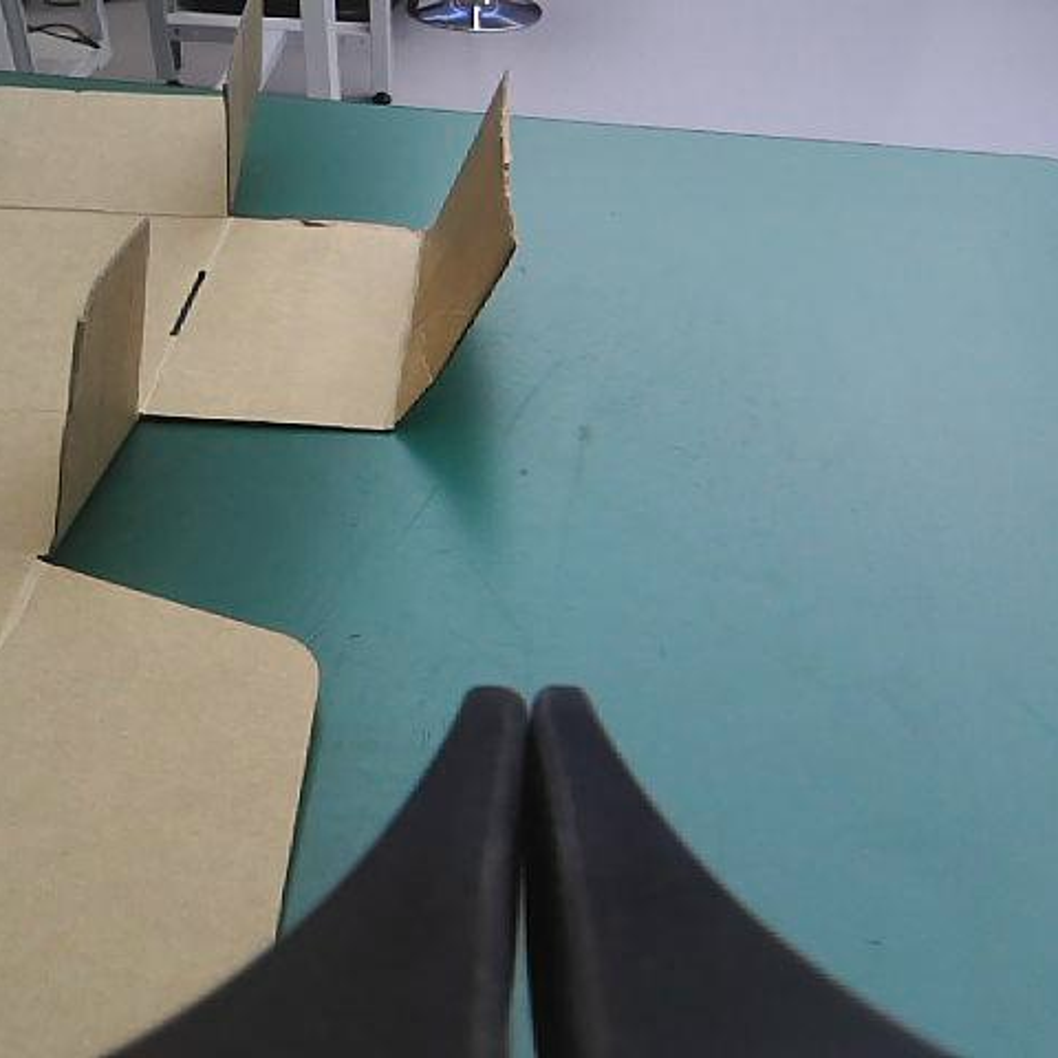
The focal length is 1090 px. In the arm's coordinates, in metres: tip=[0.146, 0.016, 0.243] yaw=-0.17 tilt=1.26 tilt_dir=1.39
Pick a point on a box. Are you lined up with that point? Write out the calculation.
Box: pixel (34, 838)
Where the gripper would land if lowered straight down: below the image
Gap right in the image ≈ -0.125 m
Gap up in the image ≈ 0.094 m
Image right, in the arm's axes = (cos(yaw), sin(yaw)) = (cos(-0.17), sin(-0.17)) = (0.986, -0.169)
Image up, in the arm's axes = (-sin(yaw), cos(yaw)) = (0.169, 0.986)
Move = gap right · image right + gap up · image up = -0.125 · (0.986, -0.169) + 0.094 · (0.169, 0.986) = (-0.107, 0.114) m
Target = tip + move = (0.146, 0.016) + (-0.107, 0.114) = (0.039, 0.130) m
Distance to move = √((-0.107)² + 0.114²) = 0.156 m
Lined up (within 0.02 m)? 0.156 ≥ 0.02, so no
